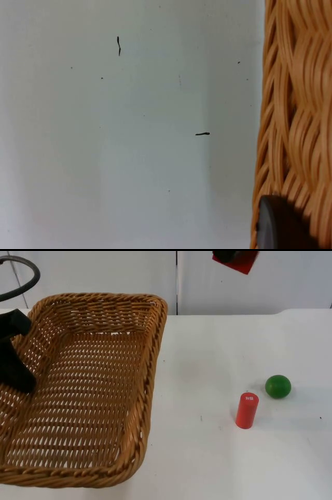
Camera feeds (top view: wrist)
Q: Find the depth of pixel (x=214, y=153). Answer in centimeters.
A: 28.4 cm or so.
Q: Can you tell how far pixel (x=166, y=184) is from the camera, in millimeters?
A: It's roughly 267 mm from the lens.
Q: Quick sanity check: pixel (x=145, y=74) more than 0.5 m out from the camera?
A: no
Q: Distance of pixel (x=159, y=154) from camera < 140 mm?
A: no
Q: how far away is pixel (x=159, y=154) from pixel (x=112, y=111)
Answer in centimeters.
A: 5.3 cm
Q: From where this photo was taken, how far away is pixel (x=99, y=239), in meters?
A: 0.249 m, roughly.
